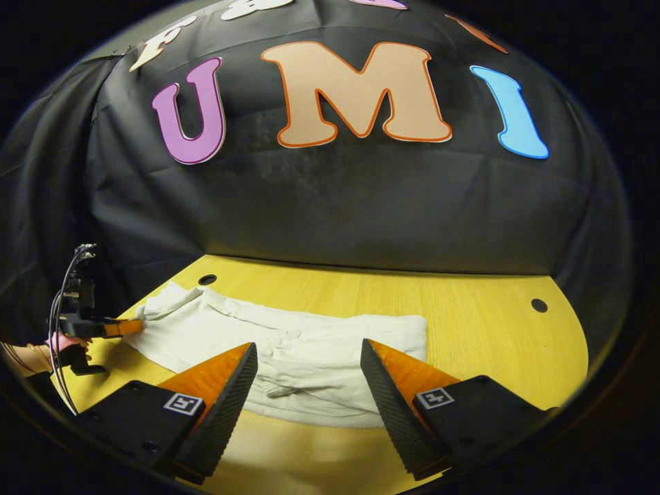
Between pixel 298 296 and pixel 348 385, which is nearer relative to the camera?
pixel 348 385

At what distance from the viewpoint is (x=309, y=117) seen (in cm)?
37.2

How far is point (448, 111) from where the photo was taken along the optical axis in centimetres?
32.2

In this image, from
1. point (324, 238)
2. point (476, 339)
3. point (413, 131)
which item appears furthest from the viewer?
point (324, 238)

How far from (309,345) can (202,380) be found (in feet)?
0.799

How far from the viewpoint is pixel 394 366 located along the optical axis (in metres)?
0.110

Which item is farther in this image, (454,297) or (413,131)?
(454,297)

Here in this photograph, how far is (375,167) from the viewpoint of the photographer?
1.352ft

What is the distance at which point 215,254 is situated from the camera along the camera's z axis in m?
0.631

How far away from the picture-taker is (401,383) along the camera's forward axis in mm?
90

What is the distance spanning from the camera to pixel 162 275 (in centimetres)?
68.5

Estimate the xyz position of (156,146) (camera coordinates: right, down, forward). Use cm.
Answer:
(-50.6, -35.6, 44.0)

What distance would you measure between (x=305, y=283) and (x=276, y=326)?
166 mm

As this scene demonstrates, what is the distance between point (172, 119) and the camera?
38.4 centimetres

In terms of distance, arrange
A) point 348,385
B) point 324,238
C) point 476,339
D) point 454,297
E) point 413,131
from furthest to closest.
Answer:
1. point 324,238
2. point 454,297
3. point 413,131
4. point 476,339
5. point 348,385

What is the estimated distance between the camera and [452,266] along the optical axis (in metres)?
0.476

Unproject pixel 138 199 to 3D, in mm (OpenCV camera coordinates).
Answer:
(-660, -204, 536)

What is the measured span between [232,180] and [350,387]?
525mm

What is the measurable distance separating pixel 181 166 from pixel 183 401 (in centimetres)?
62.9

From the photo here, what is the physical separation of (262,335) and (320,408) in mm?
173

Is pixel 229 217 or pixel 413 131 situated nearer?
pixel 413 131

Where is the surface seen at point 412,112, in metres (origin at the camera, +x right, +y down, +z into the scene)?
(0.173, -0.303, 0.339)

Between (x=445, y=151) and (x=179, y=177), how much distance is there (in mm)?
668
